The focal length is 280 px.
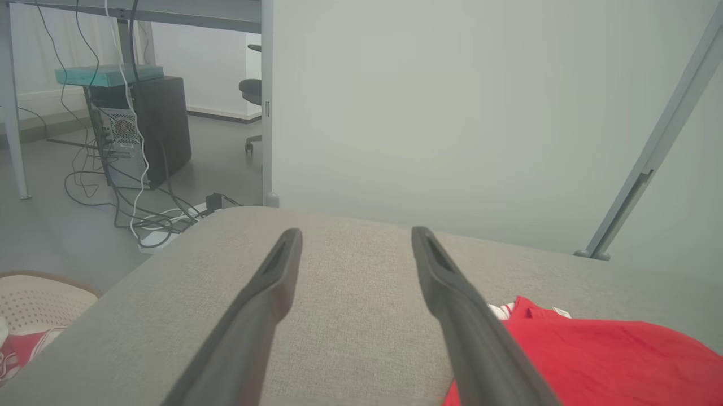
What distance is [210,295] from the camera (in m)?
0.307

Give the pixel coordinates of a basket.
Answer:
[39, 305]

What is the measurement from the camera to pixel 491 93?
2.165ft

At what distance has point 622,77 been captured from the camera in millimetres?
608

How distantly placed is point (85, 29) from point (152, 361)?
2990 mm

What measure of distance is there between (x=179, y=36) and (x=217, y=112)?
728mm

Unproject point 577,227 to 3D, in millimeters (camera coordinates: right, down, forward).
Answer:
(621, 37, 784)

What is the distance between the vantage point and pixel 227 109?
277.7 cm

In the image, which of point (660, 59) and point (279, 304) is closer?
point (279, 304)

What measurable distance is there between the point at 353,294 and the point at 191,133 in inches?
98.54

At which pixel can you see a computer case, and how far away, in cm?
(144,128), 117.1 cm

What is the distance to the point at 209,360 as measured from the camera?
5.5 cm

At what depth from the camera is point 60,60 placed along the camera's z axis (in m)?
1.872

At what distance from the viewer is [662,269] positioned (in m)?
0.811

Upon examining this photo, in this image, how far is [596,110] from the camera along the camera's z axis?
0.645 metres

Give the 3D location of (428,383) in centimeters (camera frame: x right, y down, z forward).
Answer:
(5.9, 15.0, 24.4)

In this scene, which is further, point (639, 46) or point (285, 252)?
point (639, 46)

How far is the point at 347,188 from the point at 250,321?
757 mm

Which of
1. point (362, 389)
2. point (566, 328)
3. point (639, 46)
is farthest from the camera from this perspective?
point (639, 46)
